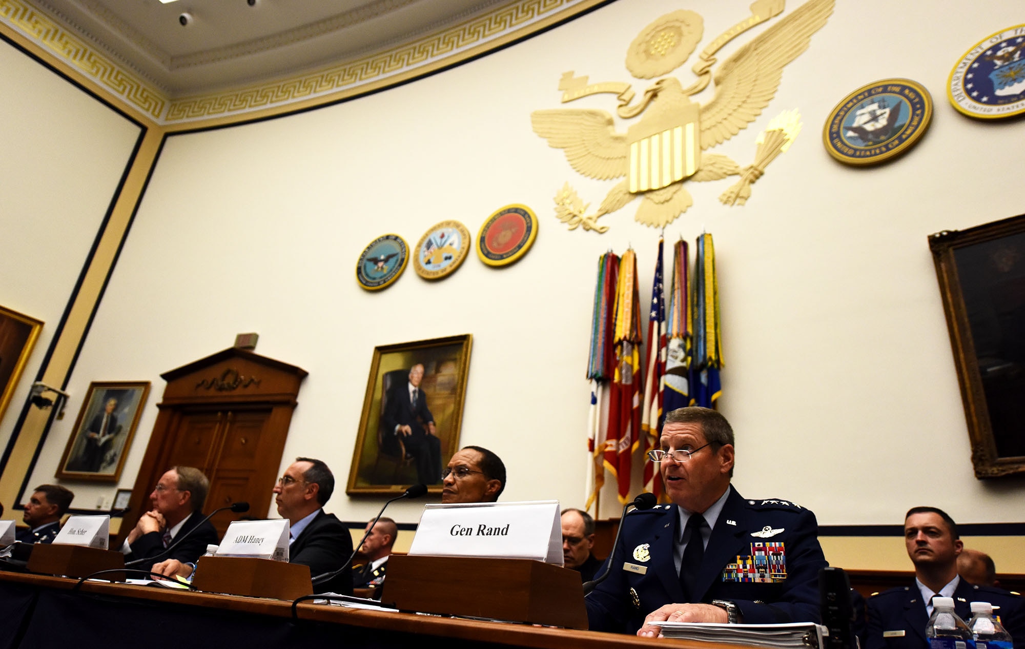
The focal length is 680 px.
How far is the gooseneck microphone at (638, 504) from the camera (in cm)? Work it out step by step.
Opposite edges: (650, 492), (583, 592)
Physical span across the line of sight ≈ 35.0 cm
Apparent span = sqrt((650 - 583)^2 + (592 - 492)^2) = 120 px
Distance from the camera = focal length * physical span / apparent span = 680 * 35.0 / 120 = 198.3 cm
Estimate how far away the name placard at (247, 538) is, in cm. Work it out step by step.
Opposite edges: (216, 550), (289, 556)
Physical span across the line of sight ≈ 24.6 cm
Apparent span = sqrt((289 - 216)^2 + (556 - 550)^2) = 73 px
Distance from the camera = focal length * physical span / apparent span = 680 * 24.6 / 73 = 229.2 cm
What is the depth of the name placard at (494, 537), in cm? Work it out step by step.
Opposite edges: (419, 522), (561, 533)
Physical span across the line of sight ≈ 33.6 cm
Apparent span = sqrt((561 - 419)^2 + (533 - 522)^2) = 142 px
Distance from the camera = focal length * physical span / apparent span = 680 * 33.6 / 142 = 160.9 cm
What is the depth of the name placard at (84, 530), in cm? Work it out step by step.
Opposite edges: (53, 540), (108, 547)
Physical span across the line of sight ≈ 22.8 cm
Apparent span = sqrt((108 - 53)^2 + (547 - 540)^2) = 55 px
Distance from the camera = focal length * physical span / apparent span = 680 * 22.8 / 55 = 281.9 cm
